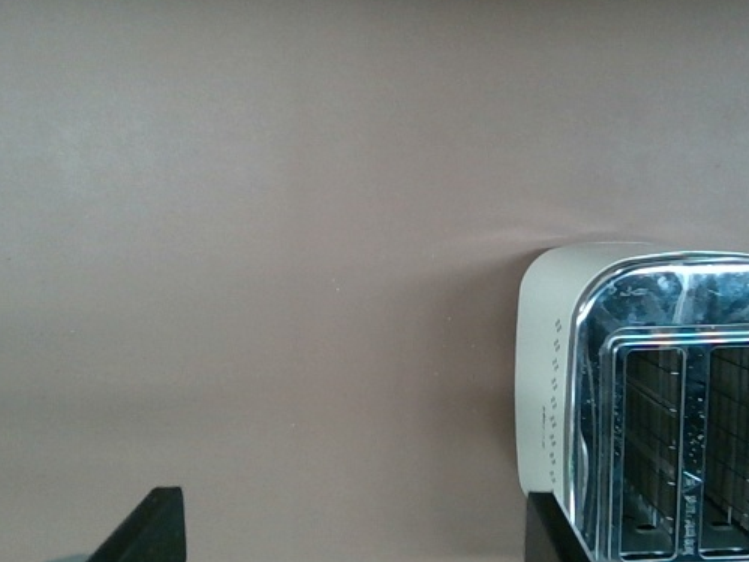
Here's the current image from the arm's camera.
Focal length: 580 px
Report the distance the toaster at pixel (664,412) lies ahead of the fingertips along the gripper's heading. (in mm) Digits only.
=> 206
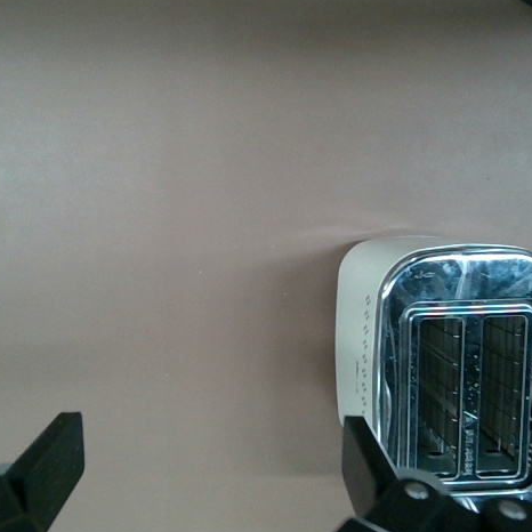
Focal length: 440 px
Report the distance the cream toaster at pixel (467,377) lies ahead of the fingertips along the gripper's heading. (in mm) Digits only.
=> 187
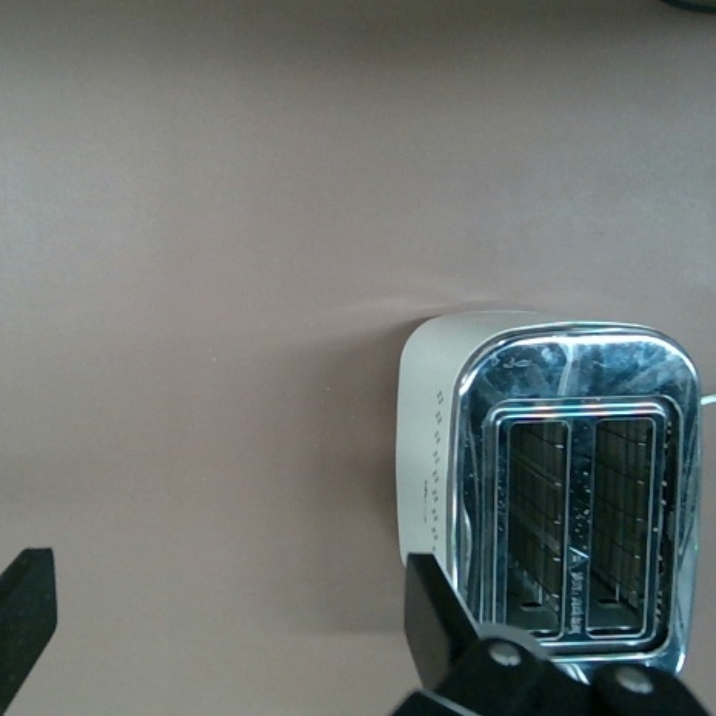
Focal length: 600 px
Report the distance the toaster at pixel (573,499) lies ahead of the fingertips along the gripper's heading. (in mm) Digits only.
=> 187
